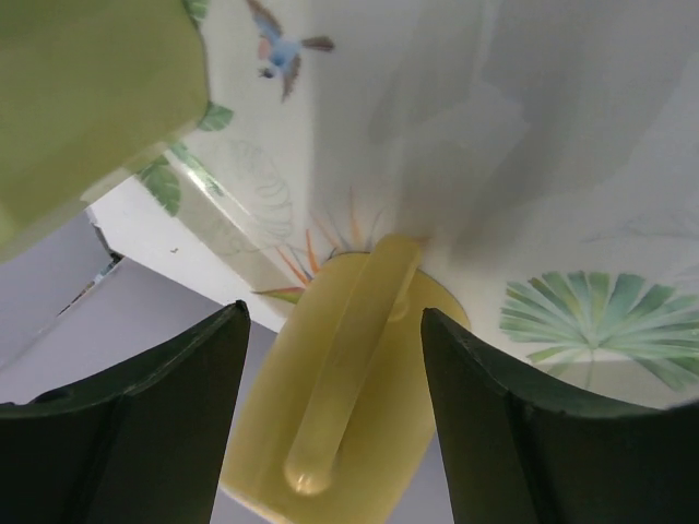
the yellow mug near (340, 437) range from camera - 133 millimetres
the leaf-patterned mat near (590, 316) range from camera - 156 millimetres
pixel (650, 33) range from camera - 90 millimetres
